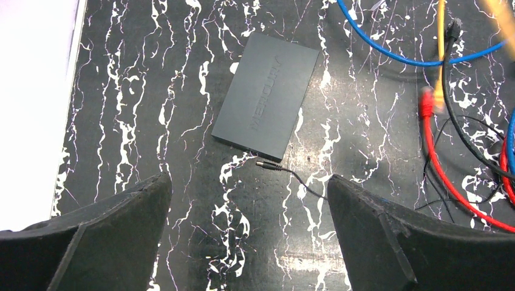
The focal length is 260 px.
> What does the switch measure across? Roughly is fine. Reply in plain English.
Around 10cm across.
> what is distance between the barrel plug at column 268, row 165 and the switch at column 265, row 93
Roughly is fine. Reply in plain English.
I get 10cm.
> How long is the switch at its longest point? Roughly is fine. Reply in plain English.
I make the switch about 16cm.
